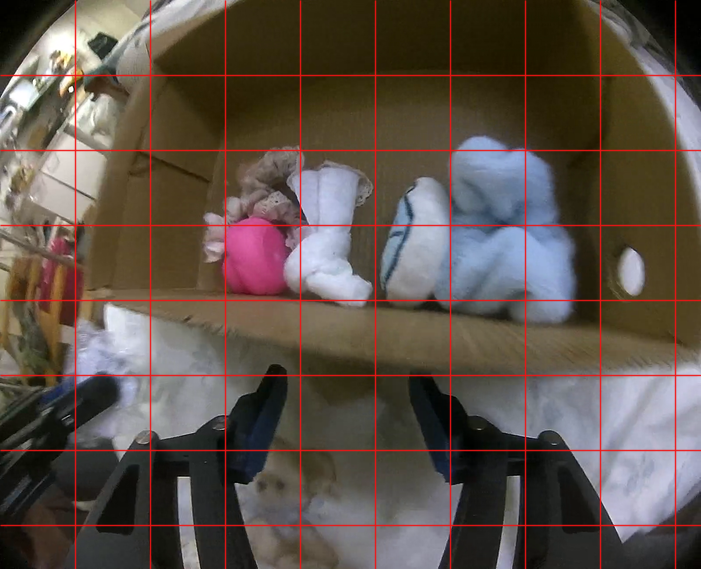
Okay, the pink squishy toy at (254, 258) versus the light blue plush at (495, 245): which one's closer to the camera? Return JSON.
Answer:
{"result": "light blue plush"}
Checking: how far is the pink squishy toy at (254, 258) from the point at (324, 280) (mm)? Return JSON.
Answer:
{"result_mm": 41}
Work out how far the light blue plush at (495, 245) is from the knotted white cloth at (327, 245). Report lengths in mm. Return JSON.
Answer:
{"result_mm": 76}
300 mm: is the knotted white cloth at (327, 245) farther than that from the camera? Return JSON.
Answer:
{"result": false}
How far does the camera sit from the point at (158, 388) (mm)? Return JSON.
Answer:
{"result_mm": 184}
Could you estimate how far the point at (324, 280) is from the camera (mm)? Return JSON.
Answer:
{"result_mm": 121}
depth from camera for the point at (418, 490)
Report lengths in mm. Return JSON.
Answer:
{"result_mm": 117}
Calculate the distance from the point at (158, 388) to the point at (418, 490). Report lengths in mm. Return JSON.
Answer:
{"result_mm": 216}
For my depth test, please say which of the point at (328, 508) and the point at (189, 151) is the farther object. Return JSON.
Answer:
{"result": "point at (189, 151)"}
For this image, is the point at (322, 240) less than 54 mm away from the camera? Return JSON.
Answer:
{"result": false}
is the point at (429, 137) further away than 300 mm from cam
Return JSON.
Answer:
{"result": false}
